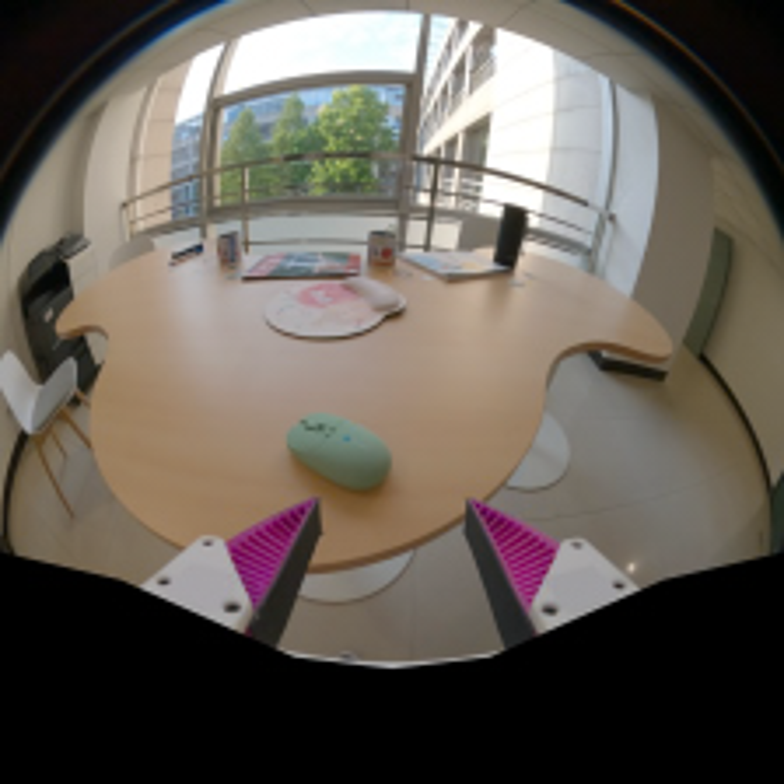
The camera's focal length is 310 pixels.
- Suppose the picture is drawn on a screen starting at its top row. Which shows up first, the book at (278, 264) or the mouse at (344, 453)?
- The book.
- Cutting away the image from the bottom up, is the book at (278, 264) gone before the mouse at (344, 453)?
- No.
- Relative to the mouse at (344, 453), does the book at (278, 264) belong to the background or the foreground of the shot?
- The background.
